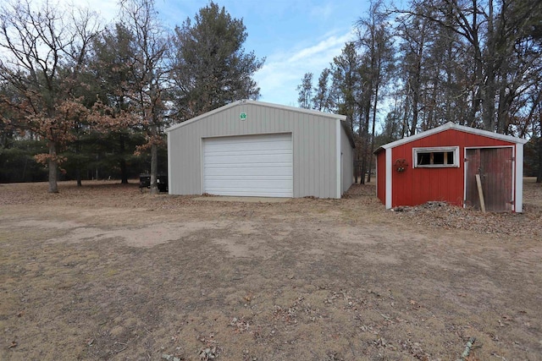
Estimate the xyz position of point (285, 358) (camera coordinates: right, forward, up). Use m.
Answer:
(0.10, 1.85, -1.15)

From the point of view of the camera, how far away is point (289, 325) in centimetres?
222

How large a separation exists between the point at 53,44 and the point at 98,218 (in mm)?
11154

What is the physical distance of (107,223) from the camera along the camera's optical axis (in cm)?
630

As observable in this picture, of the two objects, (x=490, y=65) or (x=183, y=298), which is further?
(x=490, y=65)

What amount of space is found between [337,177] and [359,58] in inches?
534

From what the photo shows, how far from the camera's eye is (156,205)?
9539 millimetres

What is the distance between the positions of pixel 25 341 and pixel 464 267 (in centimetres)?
432

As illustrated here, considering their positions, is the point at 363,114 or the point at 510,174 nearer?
the point at 510,174

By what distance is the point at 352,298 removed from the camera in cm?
266

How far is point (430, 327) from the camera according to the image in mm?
2176

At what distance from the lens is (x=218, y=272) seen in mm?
3316

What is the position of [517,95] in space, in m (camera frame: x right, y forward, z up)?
(11.76, 13.62, 4.08)

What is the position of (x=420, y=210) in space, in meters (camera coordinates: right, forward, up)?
(3.79, 7.25, -0.75)

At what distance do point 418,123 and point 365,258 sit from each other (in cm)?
2070

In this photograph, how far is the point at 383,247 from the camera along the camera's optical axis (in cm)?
432

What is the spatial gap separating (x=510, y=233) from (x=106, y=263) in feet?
21.7

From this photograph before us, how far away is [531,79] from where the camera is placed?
12977mm

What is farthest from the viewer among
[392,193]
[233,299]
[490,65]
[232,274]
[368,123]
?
[368,123]

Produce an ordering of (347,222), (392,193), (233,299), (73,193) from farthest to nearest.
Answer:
(73,193) > (392,193) > (347,222) > (233,299)

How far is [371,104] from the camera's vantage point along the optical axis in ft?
65.0

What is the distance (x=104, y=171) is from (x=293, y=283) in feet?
81.8

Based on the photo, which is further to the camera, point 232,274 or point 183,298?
point 232,274
